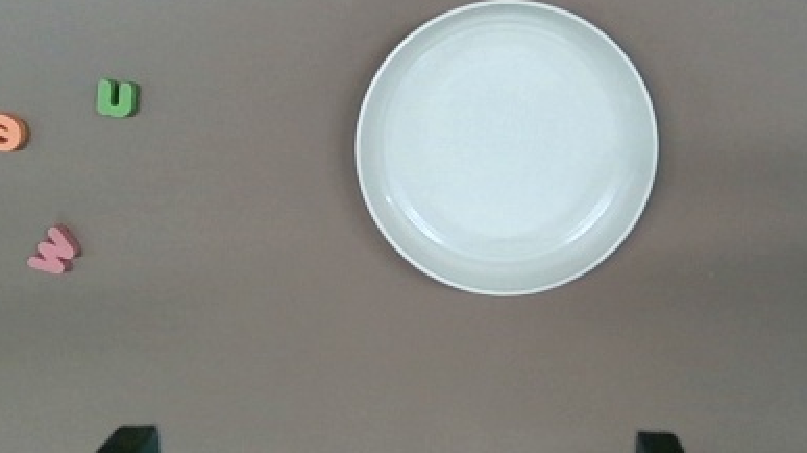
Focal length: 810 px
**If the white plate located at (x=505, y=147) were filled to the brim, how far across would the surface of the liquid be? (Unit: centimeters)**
Around 18.6cm.

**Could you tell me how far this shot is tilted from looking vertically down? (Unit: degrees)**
Around 18 degrees.

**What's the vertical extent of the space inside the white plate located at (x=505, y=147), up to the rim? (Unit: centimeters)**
Around 1.7cm.

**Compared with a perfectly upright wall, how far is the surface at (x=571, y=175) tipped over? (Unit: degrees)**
Around 88 degrees.

